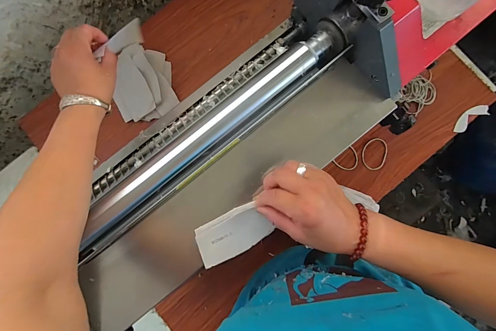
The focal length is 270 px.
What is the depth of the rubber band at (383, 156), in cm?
54.2
